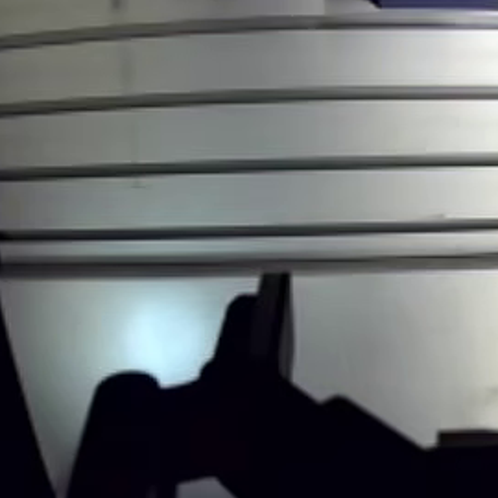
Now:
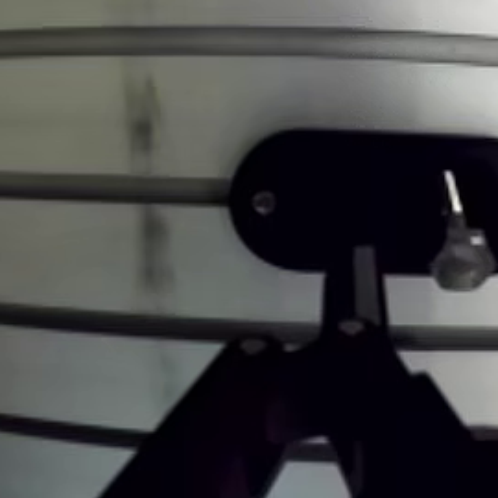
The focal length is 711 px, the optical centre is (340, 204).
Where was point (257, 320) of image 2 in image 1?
[175, 20]
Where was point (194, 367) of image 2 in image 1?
[140, 53]
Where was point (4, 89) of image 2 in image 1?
out of view
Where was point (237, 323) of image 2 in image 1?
[163, 24]
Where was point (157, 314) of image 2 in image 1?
[119, 25]
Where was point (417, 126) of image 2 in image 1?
out of view
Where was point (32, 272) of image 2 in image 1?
[54, 12]
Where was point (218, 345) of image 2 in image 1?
[150, 39]
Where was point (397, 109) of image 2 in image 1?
out of view
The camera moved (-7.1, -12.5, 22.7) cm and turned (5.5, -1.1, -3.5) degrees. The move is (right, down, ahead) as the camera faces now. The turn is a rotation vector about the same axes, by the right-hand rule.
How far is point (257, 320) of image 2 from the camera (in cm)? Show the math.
In image 1: (175, 20)
Lens distortion: too large to triangulate
Estimated depth ≈ 24.3 cm
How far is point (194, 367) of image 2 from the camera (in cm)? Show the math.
In image 1: (140, 53)
Lens distortion: too large to triangulate
Estimated depth ≈ 24.9 cm
